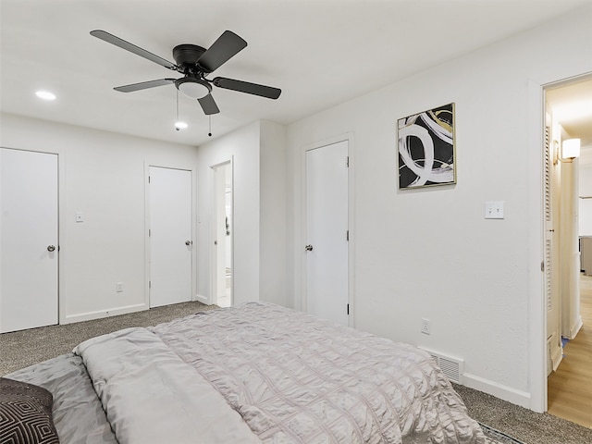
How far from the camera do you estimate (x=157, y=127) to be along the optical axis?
13.3 feet

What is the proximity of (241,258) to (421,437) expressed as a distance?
3051 mm

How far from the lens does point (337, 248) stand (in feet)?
11.1

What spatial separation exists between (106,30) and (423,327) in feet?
10.2

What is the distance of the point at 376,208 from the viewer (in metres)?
2.98

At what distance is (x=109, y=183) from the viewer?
167 inches

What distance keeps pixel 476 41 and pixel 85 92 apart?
3315mm

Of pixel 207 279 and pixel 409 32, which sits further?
pixel 207 279

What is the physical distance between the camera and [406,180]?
2.71 metres

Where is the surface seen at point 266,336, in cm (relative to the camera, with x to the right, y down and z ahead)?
(-16, 63, 176)

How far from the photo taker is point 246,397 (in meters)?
1.17

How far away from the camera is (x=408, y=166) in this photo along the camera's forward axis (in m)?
2.70

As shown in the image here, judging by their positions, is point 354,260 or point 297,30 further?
point 354,260

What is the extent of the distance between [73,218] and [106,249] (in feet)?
1.77

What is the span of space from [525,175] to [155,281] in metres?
4.50

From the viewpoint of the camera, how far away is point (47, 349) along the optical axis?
10.2 feet

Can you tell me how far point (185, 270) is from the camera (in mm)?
4961

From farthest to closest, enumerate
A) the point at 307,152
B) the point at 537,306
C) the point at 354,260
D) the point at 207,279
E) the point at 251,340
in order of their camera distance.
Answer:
the point at 207,279 > the point at 307,152 > the point at 354,260 > the point at 537,306 > the point at 251,340

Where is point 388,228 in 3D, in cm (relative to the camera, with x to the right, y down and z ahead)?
(83, 5, 288)

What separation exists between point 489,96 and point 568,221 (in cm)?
207

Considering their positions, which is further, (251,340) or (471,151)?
(471,151)

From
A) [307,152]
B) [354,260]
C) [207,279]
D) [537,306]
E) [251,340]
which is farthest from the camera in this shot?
[207,279]

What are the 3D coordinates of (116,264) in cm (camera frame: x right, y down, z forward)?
(-240, 56, 429)
